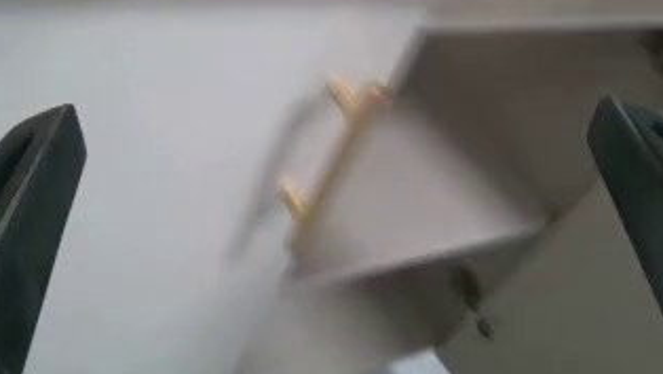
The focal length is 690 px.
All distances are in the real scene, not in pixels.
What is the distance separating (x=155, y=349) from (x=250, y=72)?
308 millimetres

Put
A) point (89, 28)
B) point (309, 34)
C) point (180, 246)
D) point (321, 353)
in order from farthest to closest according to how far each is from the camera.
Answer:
point (321, 353) → point (180, 246) → point (309, 34) → point (89, 28)

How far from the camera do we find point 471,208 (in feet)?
2.552

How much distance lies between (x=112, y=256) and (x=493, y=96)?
580 millimetres

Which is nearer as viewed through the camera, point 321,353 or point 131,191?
point 131,191

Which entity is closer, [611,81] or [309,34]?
[309,34]

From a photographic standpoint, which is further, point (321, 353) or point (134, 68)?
point (321, 353)

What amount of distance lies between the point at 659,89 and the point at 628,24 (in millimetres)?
205

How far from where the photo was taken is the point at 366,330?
966mm

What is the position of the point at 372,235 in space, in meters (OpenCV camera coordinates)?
(0.039, 0.048, 0.699)

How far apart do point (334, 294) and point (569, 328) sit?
31.4cm

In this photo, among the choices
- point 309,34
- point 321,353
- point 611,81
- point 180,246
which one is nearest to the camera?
point 309,34

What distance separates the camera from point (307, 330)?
0.931 m

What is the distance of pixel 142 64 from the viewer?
0.283 meters

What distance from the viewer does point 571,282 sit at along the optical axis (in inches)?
31.60

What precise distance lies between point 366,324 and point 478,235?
279mm

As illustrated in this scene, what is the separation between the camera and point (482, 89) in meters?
0.873

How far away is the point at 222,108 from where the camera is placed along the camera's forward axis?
33.5cm

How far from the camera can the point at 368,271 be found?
672 mm

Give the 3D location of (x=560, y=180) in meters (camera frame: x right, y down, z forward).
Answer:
(0.253, -0.008, 0.788)

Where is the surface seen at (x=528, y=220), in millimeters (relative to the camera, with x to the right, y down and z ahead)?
(220, 37, 797)

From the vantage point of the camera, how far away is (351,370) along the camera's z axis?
3.018 feet

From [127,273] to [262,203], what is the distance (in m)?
0.095
